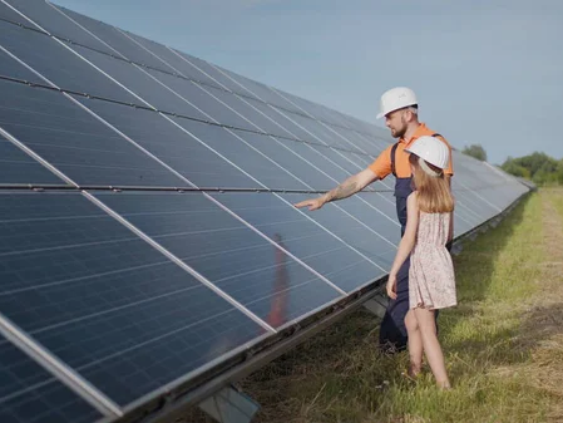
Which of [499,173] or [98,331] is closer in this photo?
[98,331]

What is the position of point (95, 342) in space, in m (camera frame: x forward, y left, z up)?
(3.10, 0.91, -0.64)

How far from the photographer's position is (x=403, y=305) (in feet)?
22.0

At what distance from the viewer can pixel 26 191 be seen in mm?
4046

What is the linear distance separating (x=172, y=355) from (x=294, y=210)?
12.9ft

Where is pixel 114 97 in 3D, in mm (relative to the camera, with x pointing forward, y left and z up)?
(6947, 1835, 1256)

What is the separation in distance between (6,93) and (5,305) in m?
2.93

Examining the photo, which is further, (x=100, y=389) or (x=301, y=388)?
(x=301, y=388)

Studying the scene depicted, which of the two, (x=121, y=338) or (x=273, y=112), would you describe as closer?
(x=121, y=338)

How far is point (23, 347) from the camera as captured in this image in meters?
2.77

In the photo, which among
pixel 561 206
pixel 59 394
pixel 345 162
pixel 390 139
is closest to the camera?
pixel 59 394

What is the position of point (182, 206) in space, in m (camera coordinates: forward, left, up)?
(5.36, 0.84, 0.04)

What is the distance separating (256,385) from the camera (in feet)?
20.0

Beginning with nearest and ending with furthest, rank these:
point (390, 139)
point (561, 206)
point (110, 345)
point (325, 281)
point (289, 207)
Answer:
point (110, 345)
point (325, 281)
point (289, 207)
point (390, 139)
point (561, 206)

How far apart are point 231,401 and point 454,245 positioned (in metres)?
9.53

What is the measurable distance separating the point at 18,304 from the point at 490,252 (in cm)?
1466

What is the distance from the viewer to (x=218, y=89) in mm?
11682

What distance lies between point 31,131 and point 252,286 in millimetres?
2106

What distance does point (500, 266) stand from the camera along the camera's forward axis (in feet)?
44.8

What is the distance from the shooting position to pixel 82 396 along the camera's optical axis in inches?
107

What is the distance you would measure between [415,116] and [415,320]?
2.01 metres

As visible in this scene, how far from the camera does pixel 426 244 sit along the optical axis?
18.8 ft

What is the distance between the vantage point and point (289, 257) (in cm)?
572
